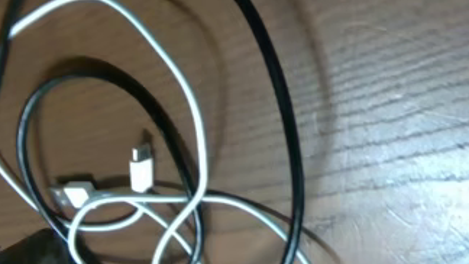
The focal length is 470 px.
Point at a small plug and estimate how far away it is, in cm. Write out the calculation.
Position in the image: (141, 164)
Endpoints: (141, 145), (141, 192)
Apparent size = 192 - 145 = 47 px
True size ≈ 2.2 cm
Depth = focal length · true size / apparent size = 470 · 2.2 / 47 = 22.0 cm
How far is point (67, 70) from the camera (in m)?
0.215
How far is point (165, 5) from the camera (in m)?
0.189
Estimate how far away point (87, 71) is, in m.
0.210
